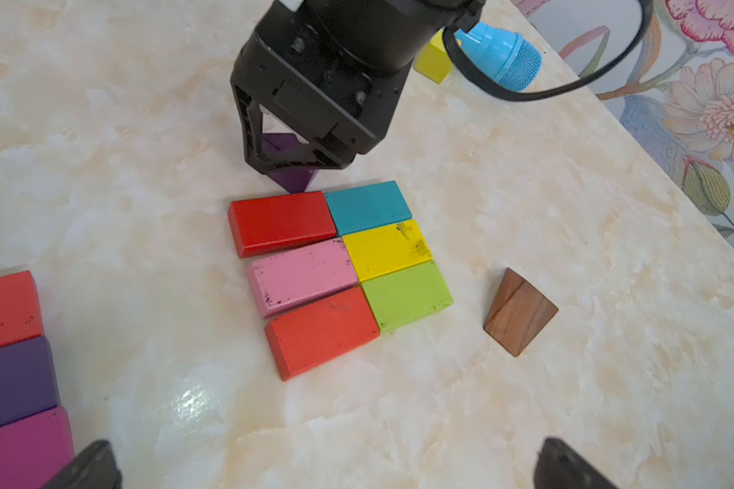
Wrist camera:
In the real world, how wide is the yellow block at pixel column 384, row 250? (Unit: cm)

about 3 cm

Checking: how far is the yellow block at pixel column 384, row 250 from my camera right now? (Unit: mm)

about 274 mm

